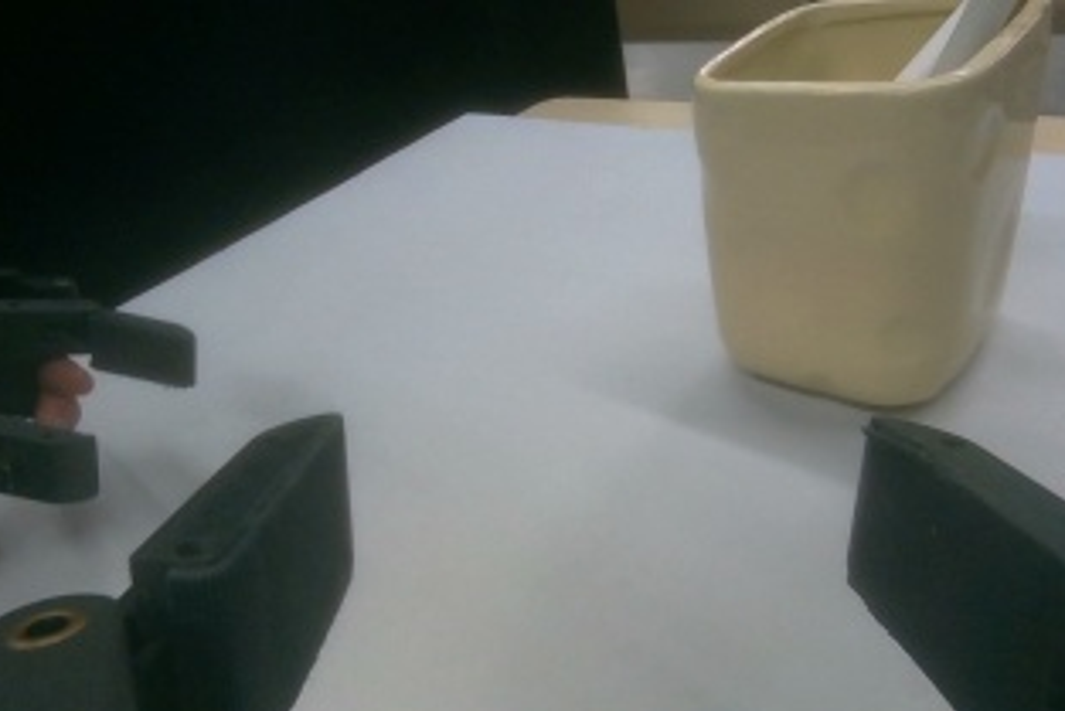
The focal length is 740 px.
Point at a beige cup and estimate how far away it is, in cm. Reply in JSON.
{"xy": [865, 164], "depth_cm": 19.8}
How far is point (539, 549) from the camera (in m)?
0.245
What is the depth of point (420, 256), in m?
0.444
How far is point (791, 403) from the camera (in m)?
0.270
